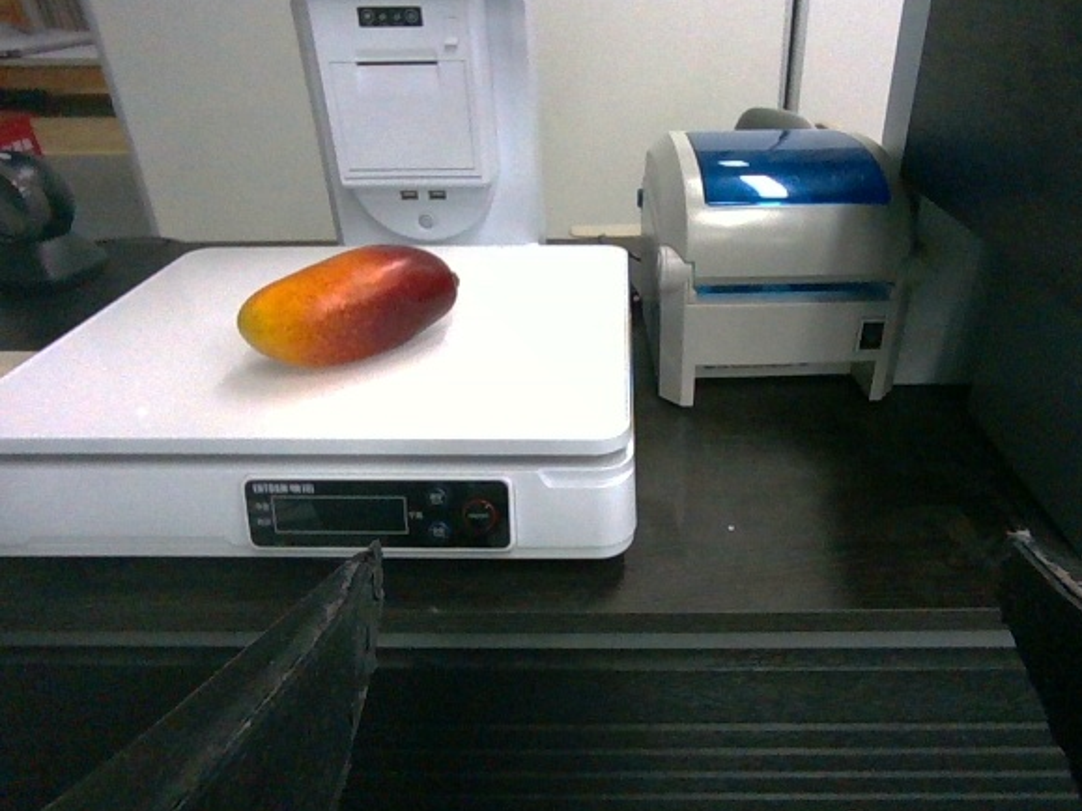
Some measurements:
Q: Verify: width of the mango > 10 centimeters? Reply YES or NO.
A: NO
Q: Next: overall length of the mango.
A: 11.6 centimeters
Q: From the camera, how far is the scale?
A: 42.6 centimeters
